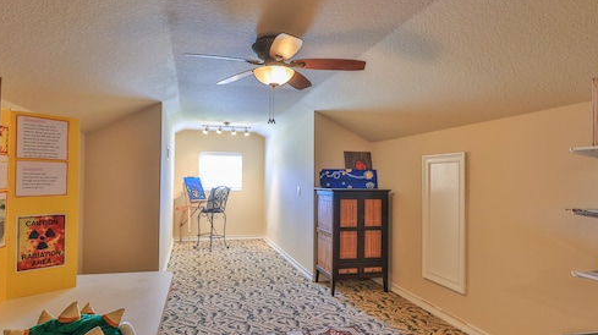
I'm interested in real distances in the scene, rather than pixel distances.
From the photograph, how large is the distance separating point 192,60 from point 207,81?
63 centimetres

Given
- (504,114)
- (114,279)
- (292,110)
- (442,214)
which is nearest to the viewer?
(114,279)

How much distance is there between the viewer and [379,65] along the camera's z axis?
2777 mm

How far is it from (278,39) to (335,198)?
2.22 metres

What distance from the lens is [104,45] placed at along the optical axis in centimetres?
201

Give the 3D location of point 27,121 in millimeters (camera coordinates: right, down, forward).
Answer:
(-961, -162, 1083)

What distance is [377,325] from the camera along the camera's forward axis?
305 cm

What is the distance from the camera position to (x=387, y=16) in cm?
211

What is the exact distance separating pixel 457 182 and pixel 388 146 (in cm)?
122

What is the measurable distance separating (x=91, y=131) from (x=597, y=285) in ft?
15.0

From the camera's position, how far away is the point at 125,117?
363 cm

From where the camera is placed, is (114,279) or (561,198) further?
(561,198)

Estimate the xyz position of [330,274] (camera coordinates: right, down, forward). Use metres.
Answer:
(0.36, 1.25, 3.81)

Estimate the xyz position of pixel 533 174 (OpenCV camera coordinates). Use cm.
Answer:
(169, 5, 250)

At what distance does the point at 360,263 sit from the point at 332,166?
1.28 meters

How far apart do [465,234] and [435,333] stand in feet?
3.00

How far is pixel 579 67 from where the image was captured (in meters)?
1.91

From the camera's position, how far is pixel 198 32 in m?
2.29

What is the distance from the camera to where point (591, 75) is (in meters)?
1.94

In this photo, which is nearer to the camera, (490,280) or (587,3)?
(587,3)

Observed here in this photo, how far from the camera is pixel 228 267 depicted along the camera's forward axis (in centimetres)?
491

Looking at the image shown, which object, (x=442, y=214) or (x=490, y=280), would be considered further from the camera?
(x=442, y=214)

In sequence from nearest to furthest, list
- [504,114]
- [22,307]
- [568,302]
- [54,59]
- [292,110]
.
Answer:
[22,307] < [54,59] < [568,302] < [504,114] < [292,110]
